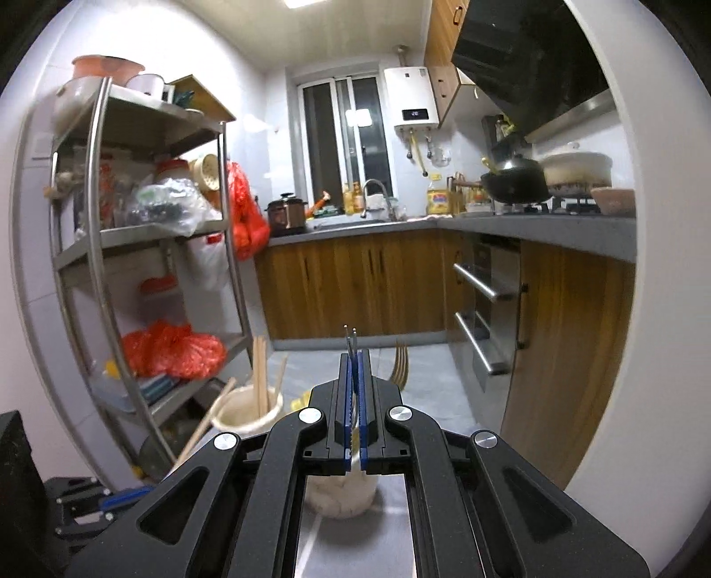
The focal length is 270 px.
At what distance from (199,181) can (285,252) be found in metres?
0.72

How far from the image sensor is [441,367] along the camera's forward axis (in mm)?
1457

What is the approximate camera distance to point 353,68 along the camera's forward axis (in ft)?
6.03

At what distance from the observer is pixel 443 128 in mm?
1807

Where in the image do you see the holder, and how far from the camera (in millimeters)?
(249, 411), 283 millimeters

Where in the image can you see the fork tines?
[351, 338]

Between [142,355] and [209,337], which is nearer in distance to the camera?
[142,355]

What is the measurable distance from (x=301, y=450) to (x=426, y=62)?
7.988ft

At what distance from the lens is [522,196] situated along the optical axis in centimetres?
88.1

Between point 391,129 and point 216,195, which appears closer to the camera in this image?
point 216,195

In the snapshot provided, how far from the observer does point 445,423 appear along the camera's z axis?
1.02 metres

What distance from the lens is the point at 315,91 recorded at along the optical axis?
2015 millimetres

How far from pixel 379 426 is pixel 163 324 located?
0.88 meters

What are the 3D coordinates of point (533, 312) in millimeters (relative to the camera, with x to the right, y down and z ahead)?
(356, 37, 468)

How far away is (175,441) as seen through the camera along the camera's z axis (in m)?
0.65

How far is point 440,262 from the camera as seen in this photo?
5.201 ft

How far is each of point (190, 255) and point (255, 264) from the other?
29.69 inches

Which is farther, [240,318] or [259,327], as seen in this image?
[259,327]

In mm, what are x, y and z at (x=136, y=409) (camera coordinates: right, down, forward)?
(-517, 271, 444)
